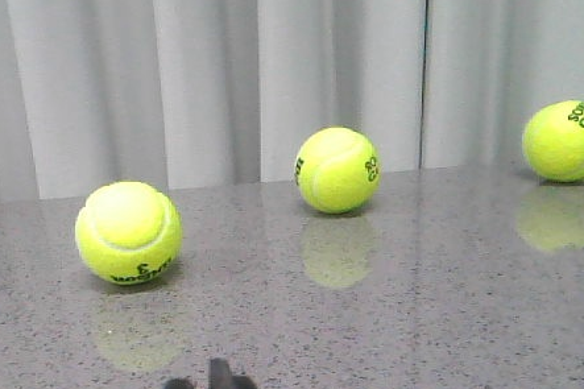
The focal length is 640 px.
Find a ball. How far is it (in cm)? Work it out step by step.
Position in the image: (568, 137)
Endpoints: (559, 104), (577, 179)
Size in pixels = √((577 − 559)² + (179 − 104)²) = 77 px
Real size ≈ 6.4 cm
Depth = focal length × real size ÷ size in pixels = 640 × 6.4 ÷ 77 = 53.2 cm
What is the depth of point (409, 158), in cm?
64.8
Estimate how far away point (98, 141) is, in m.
0.652
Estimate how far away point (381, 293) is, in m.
0.380
